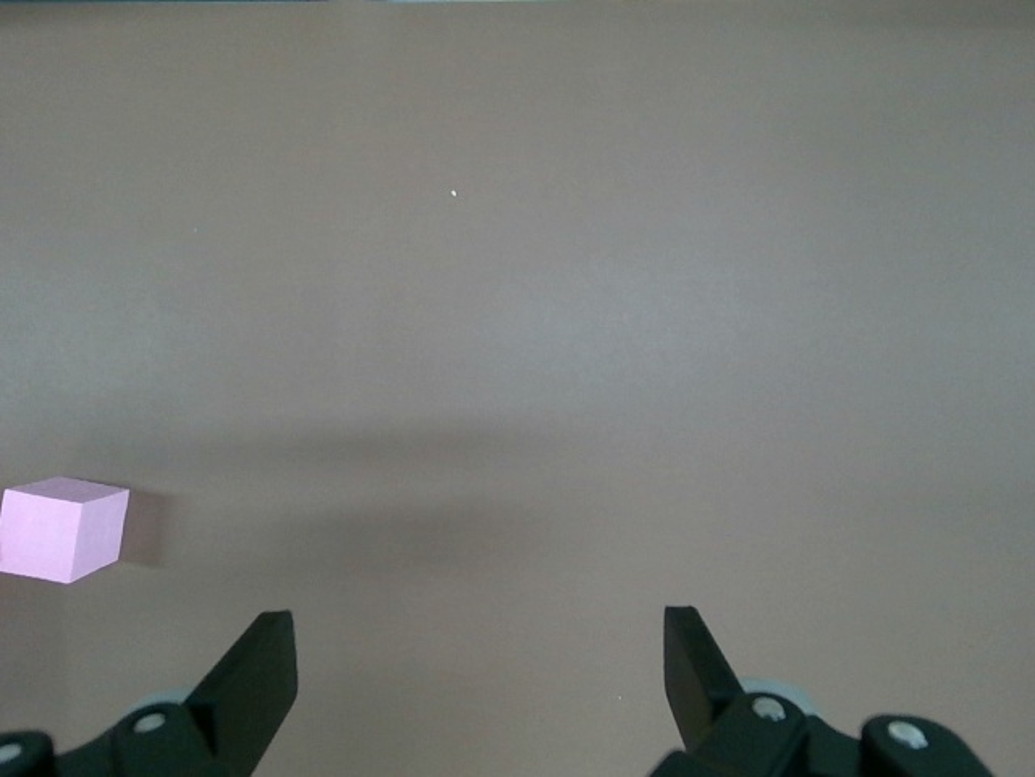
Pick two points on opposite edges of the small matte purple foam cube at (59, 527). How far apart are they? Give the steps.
True span ≈ 8.4 cm
Endpoints: (51, 580), (68, 478)
Apparent span = sqrt((68 - 51)^2 + (580 - 478)^2) = 103 px
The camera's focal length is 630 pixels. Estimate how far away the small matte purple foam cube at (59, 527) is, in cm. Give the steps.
Distance from the camera = focal length * true span / apparent span = 630 * 8.4 / 103 = 51.4 cm
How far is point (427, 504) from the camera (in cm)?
53.0
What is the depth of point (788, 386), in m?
0.529
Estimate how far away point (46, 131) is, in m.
0.523
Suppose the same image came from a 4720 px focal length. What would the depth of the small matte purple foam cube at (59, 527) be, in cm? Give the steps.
Distance from the camera = focal length * true span / apparent span = 4720 * 8.4 / 103 = 384.9 cm
